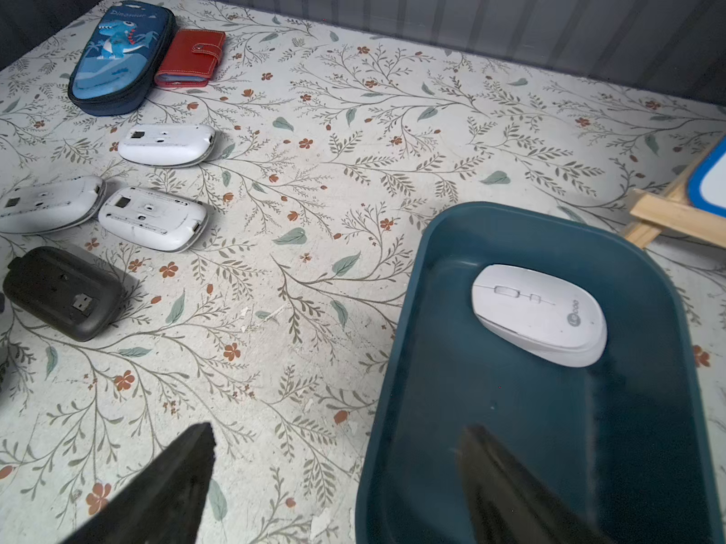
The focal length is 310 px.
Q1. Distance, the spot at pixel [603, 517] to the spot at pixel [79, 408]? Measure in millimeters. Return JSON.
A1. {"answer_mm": 377}

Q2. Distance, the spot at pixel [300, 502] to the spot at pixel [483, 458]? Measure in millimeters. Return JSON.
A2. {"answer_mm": 176}

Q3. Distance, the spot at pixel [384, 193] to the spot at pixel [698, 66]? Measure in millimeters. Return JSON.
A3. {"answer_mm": 396}

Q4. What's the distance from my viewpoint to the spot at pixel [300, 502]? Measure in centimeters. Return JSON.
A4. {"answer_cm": 20.9}

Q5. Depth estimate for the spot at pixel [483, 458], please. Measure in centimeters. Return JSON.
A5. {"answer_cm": 8.6}

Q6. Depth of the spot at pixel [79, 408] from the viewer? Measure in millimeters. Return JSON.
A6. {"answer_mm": 228}

